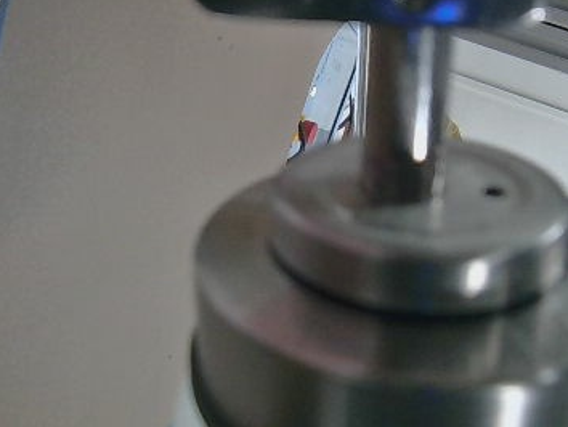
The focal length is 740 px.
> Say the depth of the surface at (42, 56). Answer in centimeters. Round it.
27 cm
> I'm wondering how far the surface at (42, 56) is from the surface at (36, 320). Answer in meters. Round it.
0.13 m
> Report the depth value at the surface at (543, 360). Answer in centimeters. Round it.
16 cm
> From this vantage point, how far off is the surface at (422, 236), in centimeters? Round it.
17 cm
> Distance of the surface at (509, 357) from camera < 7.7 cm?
No
